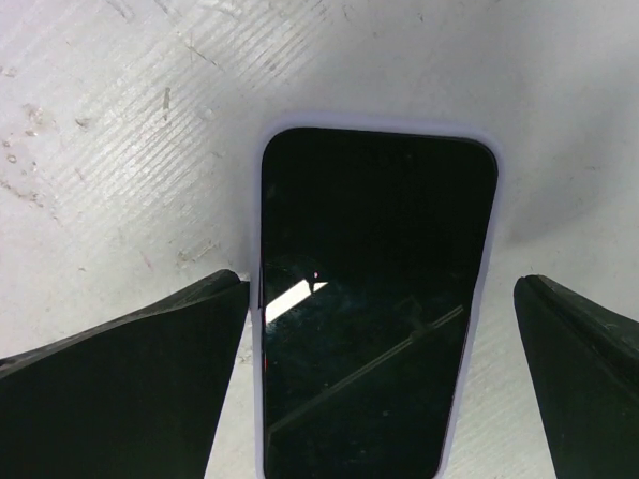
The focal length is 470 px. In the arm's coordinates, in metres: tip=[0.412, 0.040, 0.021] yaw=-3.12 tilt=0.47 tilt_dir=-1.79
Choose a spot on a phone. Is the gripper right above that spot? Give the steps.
Phone: at (377, 186)
Going straight down, the gripper lands at: (378, 273)
Error right in the image ≈ 0.001 m
Error up in the image ≈ 0.030 m
Image right, in the arm's axes = (cos(yaw), sin(yaw)) = (cos(-3.12), sin(-3.12)) = (-1.000, -0.022)
Image up, in the arm's axes = (-sin(yaw), cos(yaw)) = (0.022, -1.000)
Move = error right × image right + error up × image up = 0.001 × (-1.000, -0.022) + 0.030 × (0.022, -1.000) = (0.000, -0.030) m
Target = tip + move = (0.412, 0.040) + (0.000, -0.030) = (0.412, 0.010) m
Length of the move = √(0.000² + (-0.030)²) = 0.030 m
Lined up (within 0.02 m)? 0.030 ≥ 0.02, so no
